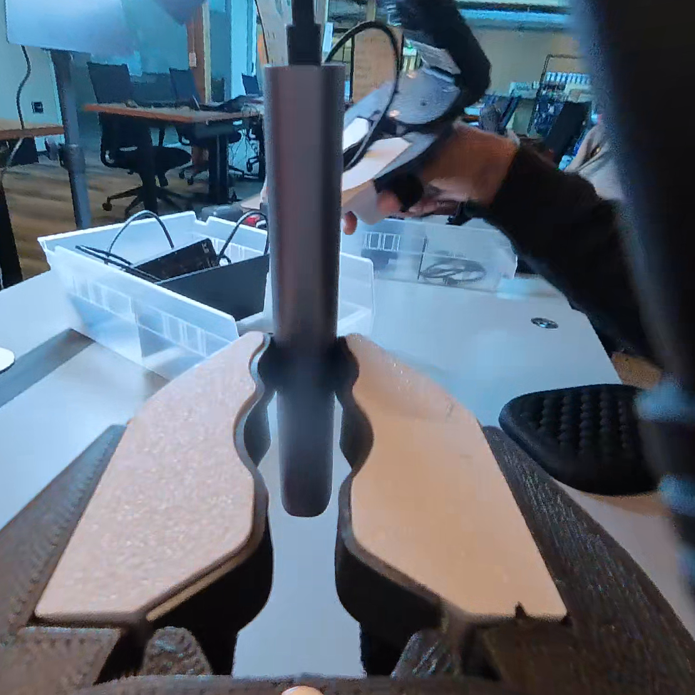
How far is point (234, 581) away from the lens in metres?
0.067

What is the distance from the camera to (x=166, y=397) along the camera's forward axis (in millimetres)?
98

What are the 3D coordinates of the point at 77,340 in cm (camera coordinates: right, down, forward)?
(-29.7, -0.5, 52.6)

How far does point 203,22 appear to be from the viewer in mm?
4995

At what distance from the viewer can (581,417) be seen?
1.537ft

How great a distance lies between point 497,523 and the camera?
7.6 cm

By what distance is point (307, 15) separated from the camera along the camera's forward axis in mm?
93

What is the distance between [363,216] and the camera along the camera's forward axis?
42.6cm

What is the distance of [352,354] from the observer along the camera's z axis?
0.116m

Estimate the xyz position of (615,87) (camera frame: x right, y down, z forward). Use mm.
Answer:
(22, -22, 46)

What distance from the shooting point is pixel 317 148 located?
95 mm
